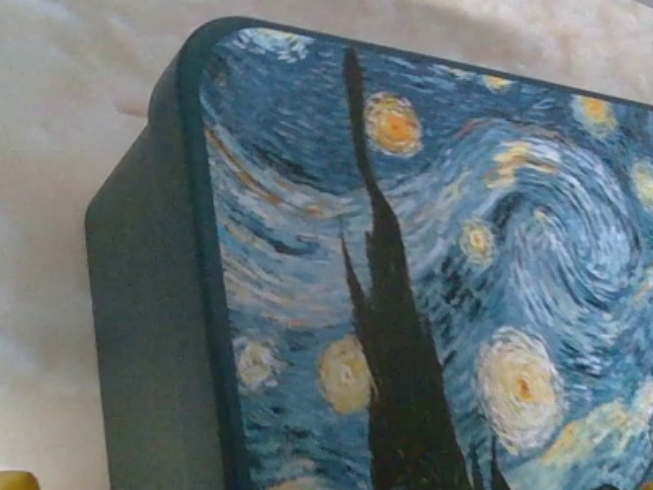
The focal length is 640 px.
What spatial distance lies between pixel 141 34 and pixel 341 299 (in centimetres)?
11.8

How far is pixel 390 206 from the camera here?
0.11 metres

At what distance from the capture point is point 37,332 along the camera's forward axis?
0.15m

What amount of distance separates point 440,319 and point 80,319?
0.09m

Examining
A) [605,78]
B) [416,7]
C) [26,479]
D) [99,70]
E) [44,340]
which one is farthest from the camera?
[605,78]

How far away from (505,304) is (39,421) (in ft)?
0.34

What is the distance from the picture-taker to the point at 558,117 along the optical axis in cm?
14.9

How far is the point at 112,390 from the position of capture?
140 mm

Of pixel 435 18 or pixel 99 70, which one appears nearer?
pixel 99 70

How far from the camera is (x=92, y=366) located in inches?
5.94

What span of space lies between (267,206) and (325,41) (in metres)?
0.04

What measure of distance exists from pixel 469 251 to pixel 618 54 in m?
0.26

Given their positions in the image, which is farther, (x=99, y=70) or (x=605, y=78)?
(x=605, y=78)

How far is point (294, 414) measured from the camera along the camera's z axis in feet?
0.30

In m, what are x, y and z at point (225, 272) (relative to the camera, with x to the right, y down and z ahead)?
(-0.015, 0.004, 0.093)

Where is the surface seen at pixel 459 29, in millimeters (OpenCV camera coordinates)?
(54, -88, 263)

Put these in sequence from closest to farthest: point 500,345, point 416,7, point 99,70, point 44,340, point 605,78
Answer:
point 500,345 → point 44,340 → point 99,70 → point 416,7 → point 605,78

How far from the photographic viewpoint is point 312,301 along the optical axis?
99 mm

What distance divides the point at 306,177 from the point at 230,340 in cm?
3.0

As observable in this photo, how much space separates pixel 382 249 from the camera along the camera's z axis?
0.11m

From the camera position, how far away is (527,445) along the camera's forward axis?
116 millimetres

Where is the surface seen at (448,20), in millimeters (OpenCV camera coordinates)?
(49, -91, 260)

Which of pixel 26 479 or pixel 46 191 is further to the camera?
pixel 46 191
